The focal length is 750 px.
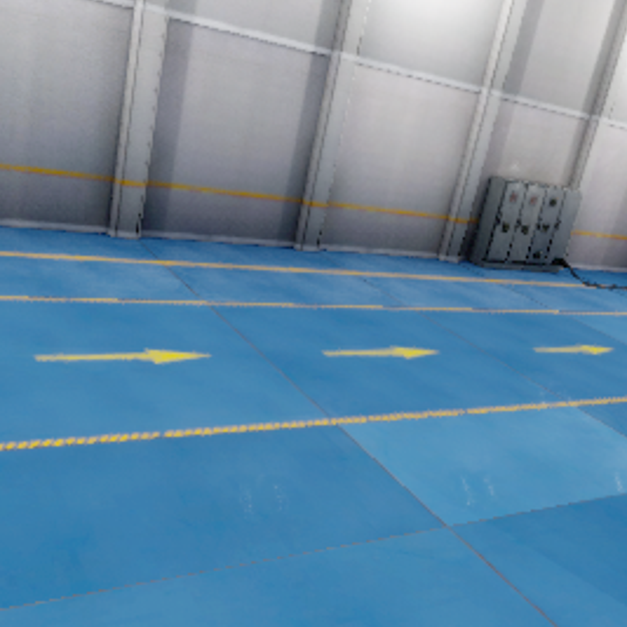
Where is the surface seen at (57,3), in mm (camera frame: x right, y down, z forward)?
(-4161, -5054, 12583)

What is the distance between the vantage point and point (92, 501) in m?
6.14

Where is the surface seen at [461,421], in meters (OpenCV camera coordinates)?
(1.84, 1.34, 9.15)

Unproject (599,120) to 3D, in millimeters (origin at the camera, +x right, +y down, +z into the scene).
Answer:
(7452, -4957, 19259)

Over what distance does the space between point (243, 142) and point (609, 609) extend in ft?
37.2

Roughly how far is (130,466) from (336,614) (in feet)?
7.87

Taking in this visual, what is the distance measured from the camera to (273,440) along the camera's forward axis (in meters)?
7.74

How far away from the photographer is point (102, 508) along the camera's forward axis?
607 centimetres

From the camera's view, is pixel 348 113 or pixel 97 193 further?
pixel 348 113

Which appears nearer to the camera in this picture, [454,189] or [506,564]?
[506,564]

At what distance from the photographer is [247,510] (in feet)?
21.1

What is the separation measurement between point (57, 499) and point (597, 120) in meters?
17.4

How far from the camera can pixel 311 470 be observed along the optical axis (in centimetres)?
729

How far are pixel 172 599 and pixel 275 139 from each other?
11495 mm

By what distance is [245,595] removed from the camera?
5397 millimetres

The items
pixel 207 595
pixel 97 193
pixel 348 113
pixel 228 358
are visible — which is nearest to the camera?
pixel 207 595

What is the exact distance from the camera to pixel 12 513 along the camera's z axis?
5801 millimetres

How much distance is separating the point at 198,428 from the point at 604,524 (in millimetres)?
4204

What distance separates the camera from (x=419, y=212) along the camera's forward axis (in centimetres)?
1775

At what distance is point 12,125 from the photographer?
12911 millimetres

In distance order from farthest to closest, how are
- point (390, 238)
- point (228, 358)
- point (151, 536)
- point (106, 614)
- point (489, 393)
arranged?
1. point (390, 238)
2. point (489, 393)
3. point (228, 358)
4. point (151, 536)
5. point (106, 614)

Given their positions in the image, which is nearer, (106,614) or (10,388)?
(106,614)

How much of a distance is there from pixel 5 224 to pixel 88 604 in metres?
9.87
